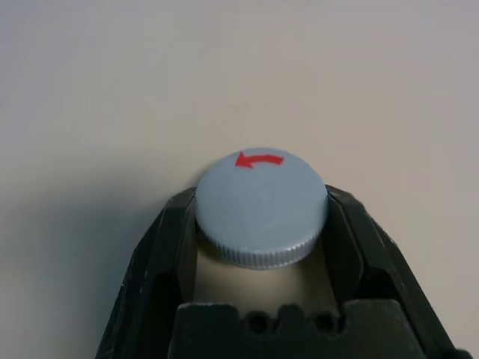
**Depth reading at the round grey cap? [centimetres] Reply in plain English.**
11 cm from the camera.

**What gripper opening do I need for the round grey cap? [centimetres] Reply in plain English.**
Somewhere near 5 cm.

